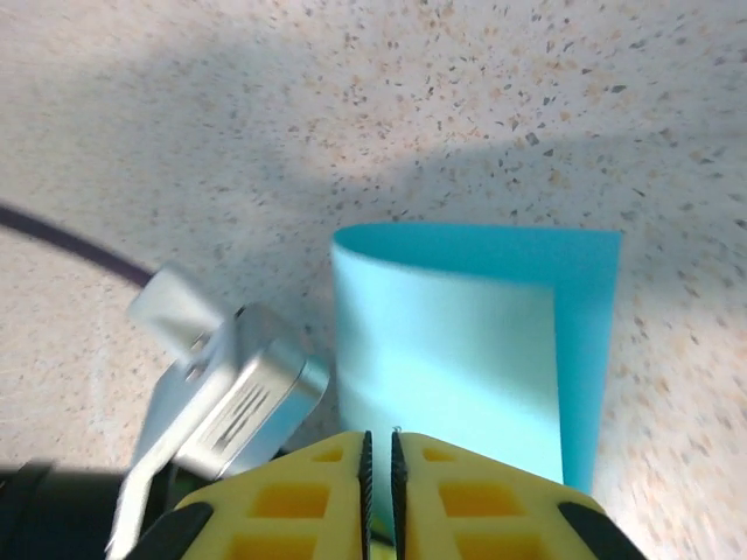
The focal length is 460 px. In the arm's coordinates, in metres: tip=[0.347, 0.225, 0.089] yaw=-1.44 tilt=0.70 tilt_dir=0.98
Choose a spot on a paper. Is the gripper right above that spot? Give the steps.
Paper: at (452, 338)
Spot straight below the gripper: (493, 384)
Gap right in the picture: about -0.012 m
Gap up in the picture: about 0.016 m
Picture right, in the arm's axes = (cos(yaw), sin(yaw)) = (cos(-1.44), sin(-1.44)) = (0.130, -0.991)
Picture up, in the arm's axes = (-sin(yaw), cos(yaw)) = (0.991, 0.130)
Move = gap right * picture right + gap up * picture up = -0.012 * (0.130, -0.991) + 0.016 * (0.991, 0.130) = (0.014, 0.014) m
Target = tip + move = (0.347, 0.225) + (0.014, 0.014) = (0.361, 0.239) m
Length of the move = sqrt(0.014^2 + 0.014^2) = 0.01980 m
Lined up (within 0.02 m)? 0.01980 < 0.02, so yes
